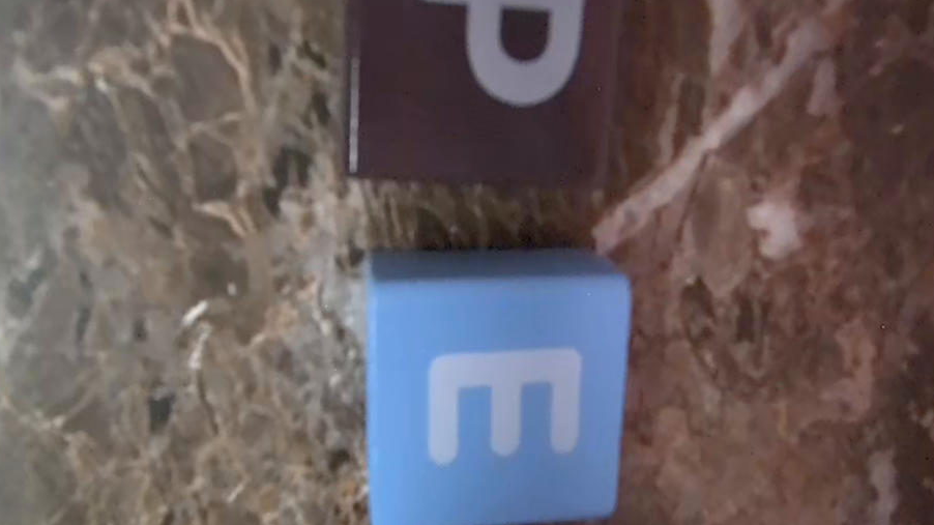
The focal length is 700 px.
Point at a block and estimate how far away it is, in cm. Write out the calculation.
Pixel: (493, 330)
Edges: (367, 394), (625, 390)
Apparent size = sqrt((625 - 367)**2 + (394 - 390)**2) = 258 px
Actual size ~ 3.0 cm
Depth = focal length * actual size / apparent size = 700 * 3.0 / 258 = 8.1 cm
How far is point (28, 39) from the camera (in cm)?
7.9
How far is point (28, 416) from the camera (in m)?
0.087
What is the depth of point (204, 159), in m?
0.085
